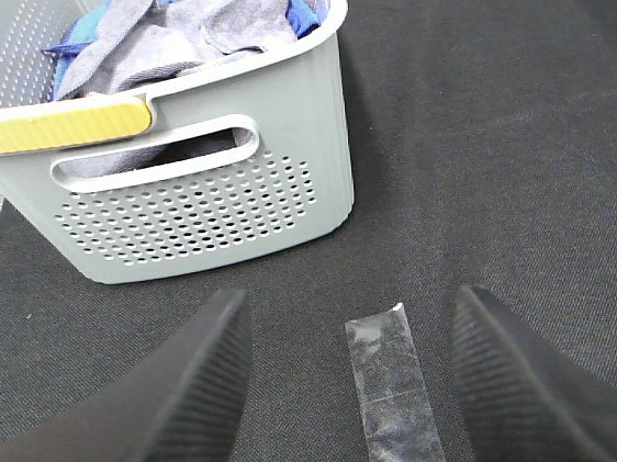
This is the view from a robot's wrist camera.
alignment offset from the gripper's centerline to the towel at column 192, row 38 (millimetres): left 141 and up 19
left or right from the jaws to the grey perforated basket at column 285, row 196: left
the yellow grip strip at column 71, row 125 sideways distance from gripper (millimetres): left 139
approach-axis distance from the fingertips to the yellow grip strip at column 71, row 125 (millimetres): 171
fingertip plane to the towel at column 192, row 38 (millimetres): 426
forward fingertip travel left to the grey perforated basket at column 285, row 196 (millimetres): 256
